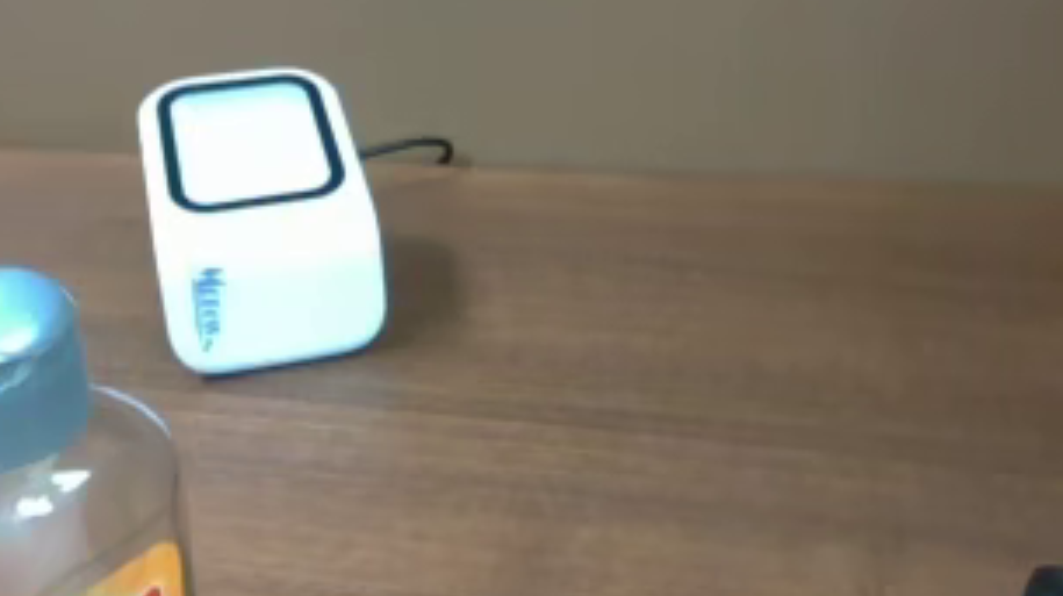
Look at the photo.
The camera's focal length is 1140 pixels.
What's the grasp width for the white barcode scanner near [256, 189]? 8.7 cm
